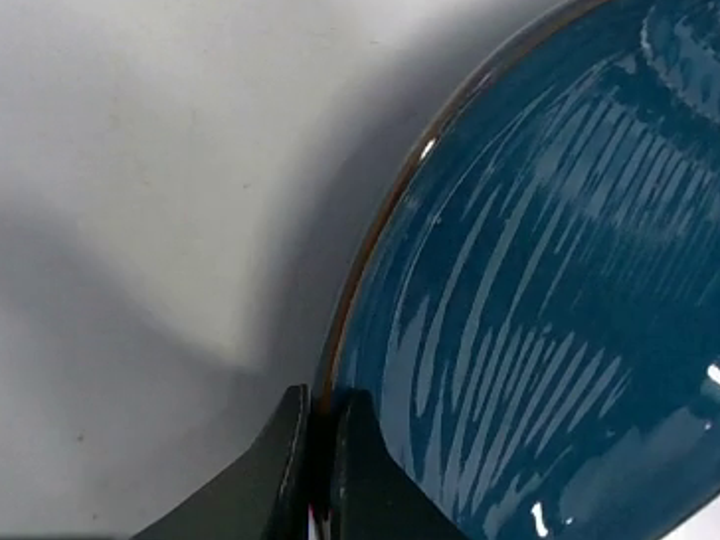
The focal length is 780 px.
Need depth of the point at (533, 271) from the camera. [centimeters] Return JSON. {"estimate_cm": 16.9}
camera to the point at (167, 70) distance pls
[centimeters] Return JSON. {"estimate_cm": 12.6}
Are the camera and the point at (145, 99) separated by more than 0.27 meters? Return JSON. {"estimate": false}
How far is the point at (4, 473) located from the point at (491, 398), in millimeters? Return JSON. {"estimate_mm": 102}
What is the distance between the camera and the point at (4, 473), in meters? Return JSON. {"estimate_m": 0.137}
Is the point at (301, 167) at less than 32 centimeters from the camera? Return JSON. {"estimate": true}
